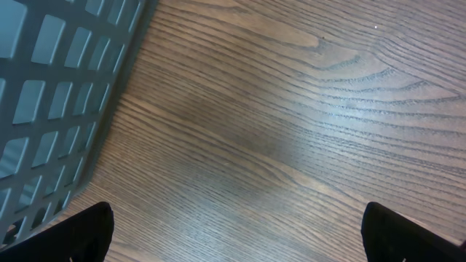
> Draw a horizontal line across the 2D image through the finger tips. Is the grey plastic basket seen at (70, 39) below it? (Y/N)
N
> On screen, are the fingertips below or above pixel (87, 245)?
above
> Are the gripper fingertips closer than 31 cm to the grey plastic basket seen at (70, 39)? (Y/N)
Y
